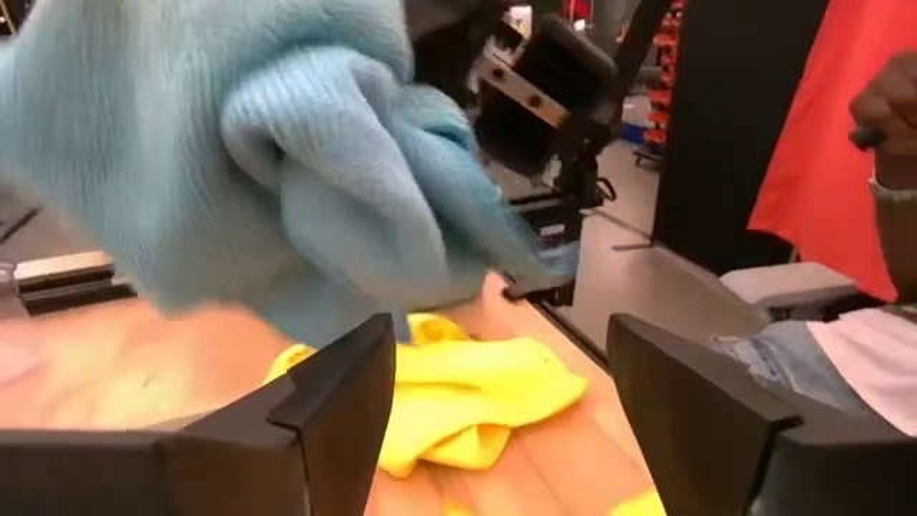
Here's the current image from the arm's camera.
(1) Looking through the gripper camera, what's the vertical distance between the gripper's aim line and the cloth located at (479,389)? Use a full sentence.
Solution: In the wrist view, the vertical jog that puts the tool tip in line with the cloth located at (479,389) is 0.165 m down.
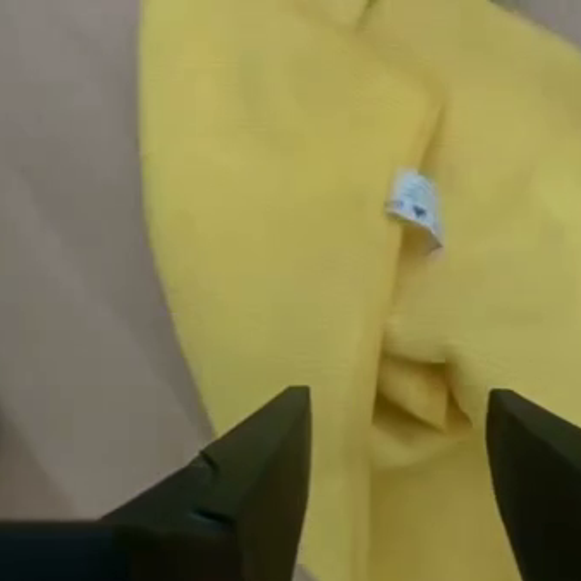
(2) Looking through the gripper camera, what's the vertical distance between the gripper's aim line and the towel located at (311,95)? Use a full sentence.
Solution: In the wrist view, the vertical jog that puts the tool tip in line with the towel located at (311,95) is 0.058 m up.
